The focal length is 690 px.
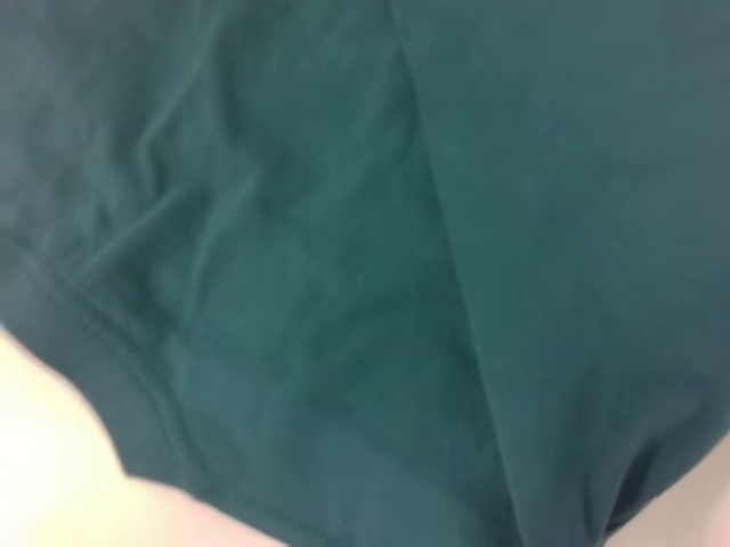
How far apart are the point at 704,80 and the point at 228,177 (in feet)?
0.508

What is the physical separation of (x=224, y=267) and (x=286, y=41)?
0.268 ft

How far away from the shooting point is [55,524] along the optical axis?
249 mm

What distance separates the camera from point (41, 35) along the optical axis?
263 millimetres

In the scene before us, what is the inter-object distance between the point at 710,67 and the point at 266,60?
0.471 ft

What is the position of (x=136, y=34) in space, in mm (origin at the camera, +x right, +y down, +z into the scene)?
(-86, -88, 253)

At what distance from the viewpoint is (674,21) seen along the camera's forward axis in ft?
0.692

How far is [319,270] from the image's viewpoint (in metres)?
0.232

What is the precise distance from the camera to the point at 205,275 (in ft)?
0.790

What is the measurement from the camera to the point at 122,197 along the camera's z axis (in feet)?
0.799

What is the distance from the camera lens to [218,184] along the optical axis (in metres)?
0.241

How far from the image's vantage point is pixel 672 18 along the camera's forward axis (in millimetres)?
211

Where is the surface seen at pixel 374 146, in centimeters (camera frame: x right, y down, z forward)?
(0.1, -4.4, 23.4)

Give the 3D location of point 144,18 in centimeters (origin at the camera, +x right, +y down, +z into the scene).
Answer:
(-8.2, -9.3, 25.2)

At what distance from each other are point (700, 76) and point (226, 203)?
15.7 cm

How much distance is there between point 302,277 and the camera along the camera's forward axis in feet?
0.765
